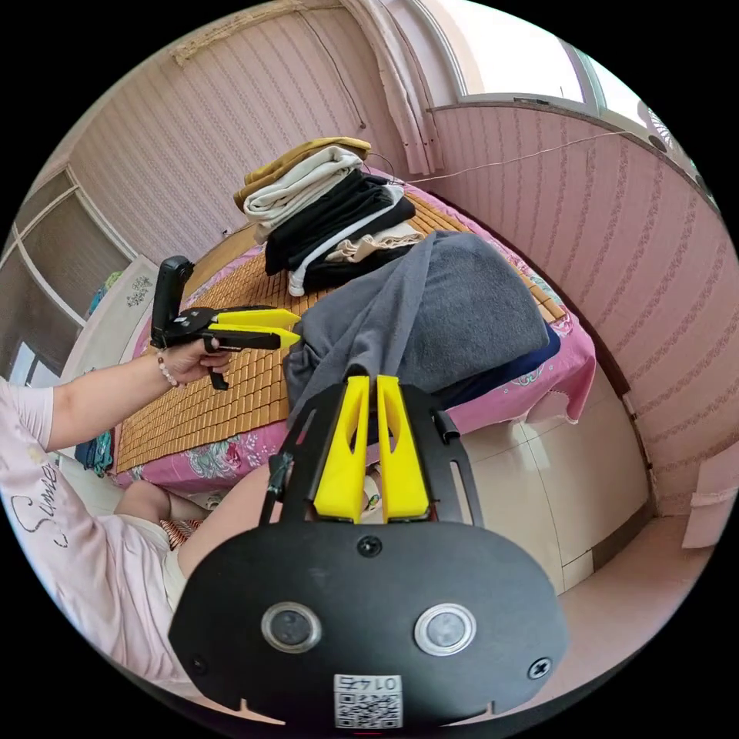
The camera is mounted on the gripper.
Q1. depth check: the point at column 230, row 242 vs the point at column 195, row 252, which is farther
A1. the point at column 195, row 252

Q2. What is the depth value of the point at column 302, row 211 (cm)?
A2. about 35.2 centimeters

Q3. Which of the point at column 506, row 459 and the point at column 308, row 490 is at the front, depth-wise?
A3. the point at column 308, row 490

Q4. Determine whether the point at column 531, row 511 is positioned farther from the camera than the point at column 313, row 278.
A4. yep

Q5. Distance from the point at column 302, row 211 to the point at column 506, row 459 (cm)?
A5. about 92.6 centimeters

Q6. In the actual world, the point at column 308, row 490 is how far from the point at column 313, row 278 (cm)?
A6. about 43.5 centimeters

